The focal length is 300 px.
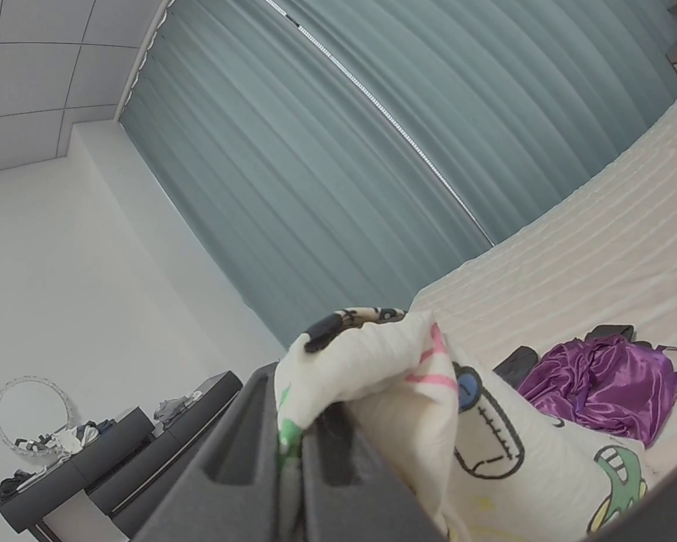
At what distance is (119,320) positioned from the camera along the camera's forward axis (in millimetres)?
1879

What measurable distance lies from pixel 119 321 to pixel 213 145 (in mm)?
1471

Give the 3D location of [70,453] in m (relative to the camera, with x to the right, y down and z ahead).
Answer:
(-1.339, 1.069, 1.140)

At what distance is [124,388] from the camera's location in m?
1.725

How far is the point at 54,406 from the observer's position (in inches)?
52.51

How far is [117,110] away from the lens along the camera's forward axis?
2.012 metres

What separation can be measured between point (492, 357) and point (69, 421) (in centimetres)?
221.8

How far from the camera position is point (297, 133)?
1584 millimetres

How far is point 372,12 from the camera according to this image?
3.766 ft

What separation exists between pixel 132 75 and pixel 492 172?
2711 millimetres

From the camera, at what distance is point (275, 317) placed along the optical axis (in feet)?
7.557

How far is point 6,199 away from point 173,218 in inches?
56.78

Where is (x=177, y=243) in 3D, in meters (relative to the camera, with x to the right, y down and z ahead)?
(-1.224, -0.177, 2.123)

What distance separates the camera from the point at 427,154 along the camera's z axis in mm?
1403

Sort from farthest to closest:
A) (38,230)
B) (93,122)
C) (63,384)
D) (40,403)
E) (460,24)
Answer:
(93,122)
(38,230)
(63,384)
(40,403)
(460,24)

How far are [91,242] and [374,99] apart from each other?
231.7 centimetres

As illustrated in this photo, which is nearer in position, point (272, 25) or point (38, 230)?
point (272, 25)

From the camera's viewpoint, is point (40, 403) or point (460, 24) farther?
point (40, 403)

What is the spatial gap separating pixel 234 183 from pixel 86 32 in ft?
5.006

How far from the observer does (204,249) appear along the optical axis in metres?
2.274

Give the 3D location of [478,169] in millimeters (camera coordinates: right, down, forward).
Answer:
(676, -449, 1351)

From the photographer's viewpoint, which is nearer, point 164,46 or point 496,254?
point 496,254

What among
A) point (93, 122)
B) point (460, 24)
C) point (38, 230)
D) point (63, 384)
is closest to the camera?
point (460, 24)
